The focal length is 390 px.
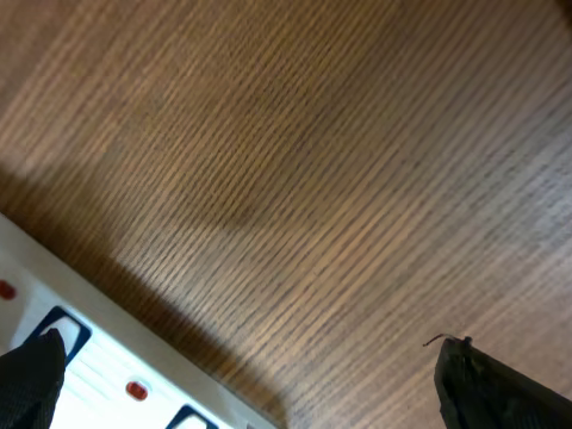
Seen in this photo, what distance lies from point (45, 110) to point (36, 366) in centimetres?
9.2

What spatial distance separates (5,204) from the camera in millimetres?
133

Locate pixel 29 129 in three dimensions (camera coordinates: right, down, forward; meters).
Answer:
(-0.092, -0.031, 0.130)

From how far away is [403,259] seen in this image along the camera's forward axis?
140 mm

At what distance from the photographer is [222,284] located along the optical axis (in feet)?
0.460

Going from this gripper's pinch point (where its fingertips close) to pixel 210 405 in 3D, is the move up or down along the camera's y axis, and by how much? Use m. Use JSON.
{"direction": "down", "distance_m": 0.032}

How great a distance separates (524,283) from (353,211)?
0.065m

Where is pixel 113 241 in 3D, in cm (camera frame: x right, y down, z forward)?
(-6.3, 1.0, 13.7)

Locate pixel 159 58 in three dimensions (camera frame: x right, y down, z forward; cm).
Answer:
(-4.3, -5.3, 12.7)

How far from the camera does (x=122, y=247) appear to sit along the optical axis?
0.451ft

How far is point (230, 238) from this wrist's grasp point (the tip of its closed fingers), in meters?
0.051

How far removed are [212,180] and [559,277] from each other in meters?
0.125

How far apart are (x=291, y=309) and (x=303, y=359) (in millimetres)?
20

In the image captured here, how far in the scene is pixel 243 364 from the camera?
0.146 m

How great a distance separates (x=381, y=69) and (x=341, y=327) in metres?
0.090

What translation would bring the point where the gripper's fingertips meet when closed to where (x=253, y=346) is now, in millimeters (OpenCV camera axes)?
(-4, 15, 50)

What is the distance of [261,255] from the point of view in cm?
13.9

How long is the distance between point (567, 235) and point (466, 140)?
0.158 feet

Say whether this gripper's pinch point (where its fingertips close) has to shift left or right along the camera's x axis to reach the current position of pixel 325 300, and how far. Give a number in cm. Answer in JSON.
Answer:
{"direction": "right", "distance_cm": 2.3}

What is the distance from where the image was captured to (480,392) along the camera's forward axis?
3.20 inches

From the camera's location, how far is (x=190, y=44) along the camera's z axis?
0.126 metres

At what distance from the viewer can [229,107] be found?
0.425 feet
